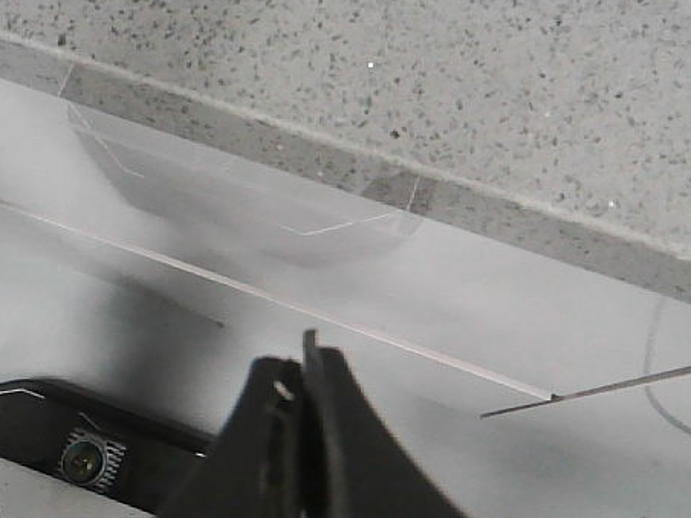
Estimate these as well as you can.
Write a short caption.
Gripper beside a speckled counter edge
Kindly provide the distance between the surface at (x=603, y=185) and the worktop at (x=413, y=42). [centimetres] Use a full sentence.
The surface at (x=603, y=185) and the worktop at (x=413, y=42) sit about 7.2 centimetres from each other.
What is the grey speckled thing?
It is a stone-like slab with a straight edge, probably a countertop.
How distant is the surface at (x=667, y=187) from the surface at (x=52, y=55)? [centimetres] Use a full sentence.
The actual distance between the surface at (x=52, y=55) and the surface at (x=667, y=187) is close to 19.3 centimetres.
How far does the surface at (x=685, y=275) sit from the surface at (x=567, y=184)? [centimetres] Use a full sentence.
A straight line from the surface at (x=567, y=184) to the surface at (x=685, y=275) would be 4.4 centimetres long.
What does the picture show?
A close view from above shows a speckled grey counter edge over pale, smooth surfaces, with dark gripper fingers and a black part with a round lens-like piece at the bottom.
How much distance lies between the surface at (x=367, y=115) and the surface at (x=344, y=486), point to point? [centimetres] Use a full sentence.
The direct distance between the surface at (x=367, y=115) and the surface at (x=344, y=486) works out to 16.6 centimetres.
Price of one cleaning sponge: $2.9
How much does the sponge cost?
$2.9
